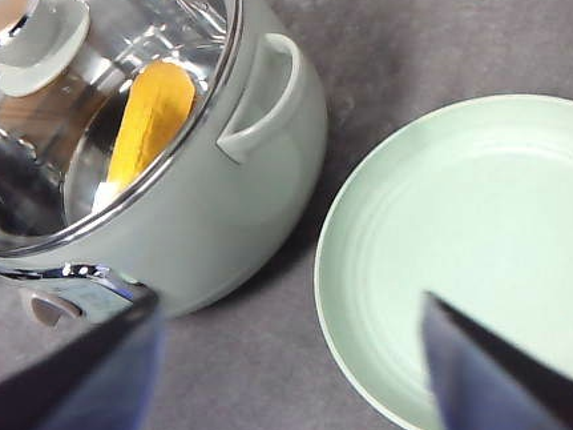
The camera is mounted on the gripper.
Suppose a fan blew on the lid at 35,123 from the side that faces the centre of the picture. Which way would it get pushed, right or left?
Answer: Left
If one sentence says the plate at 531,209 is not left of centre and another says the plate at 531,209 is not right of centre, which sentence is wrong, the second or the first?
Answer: The second
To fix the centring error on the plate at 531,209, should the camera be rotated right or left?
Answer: Right
